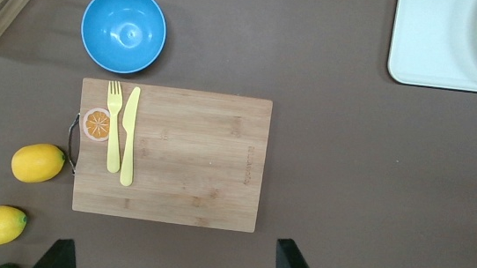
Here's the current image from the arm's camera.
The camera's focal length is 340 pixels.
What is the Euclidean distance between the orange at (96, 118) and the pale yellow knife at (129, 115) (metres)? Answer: Just about 0.059m.
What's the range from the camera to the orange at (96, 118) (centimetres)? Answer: Somewhere near 58.9cm.
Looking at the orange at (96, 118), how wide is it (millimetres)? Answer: roughly 45mm
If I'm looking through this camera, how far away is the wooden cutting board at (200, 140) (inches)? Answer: About 23.2in from the camera.
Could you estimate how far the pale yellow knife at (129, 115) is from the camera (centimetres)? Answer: 58.5cm or so.
